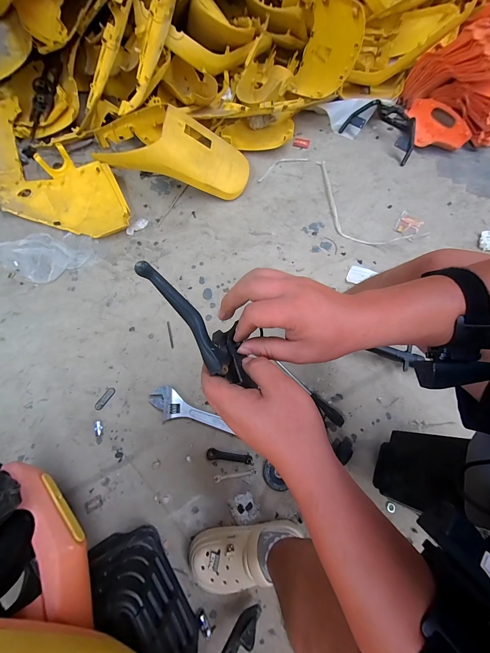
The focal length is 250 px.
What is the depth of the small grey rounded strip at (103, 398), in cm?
75.0
